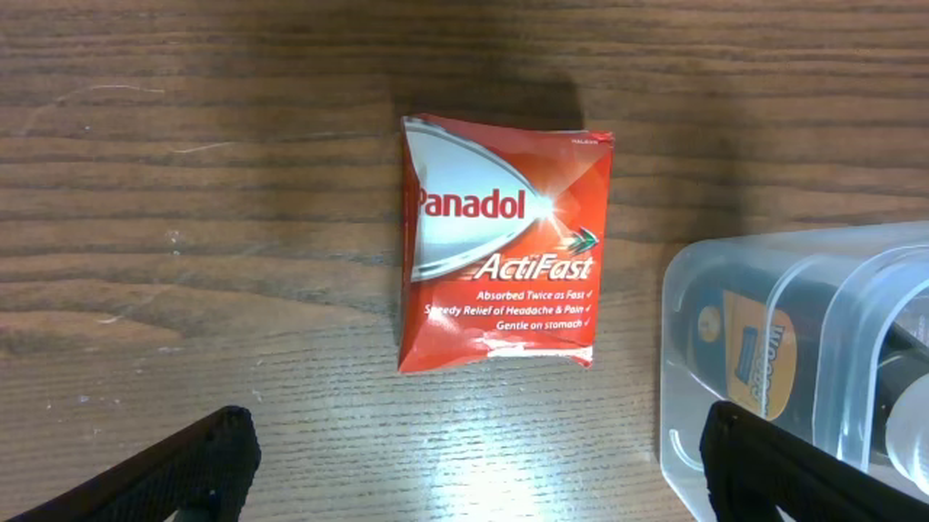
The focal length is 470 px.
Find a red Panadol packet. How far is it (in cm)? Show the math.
Location: (504, 186)
Opposite edges: (504, 355), (507, 128)
Size in the image = √((507 − 504)² + (355 − 128)²) = 227 px
Real size ≈ 7.4 cm
Distance = focal length × real size ÷ size in the image = 470 × 7.4 ÷ 227 = 15.3 cm
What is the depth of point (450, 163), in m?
0.145
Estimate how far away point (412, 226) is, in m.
0.155
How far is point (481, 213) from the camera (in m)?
0.148
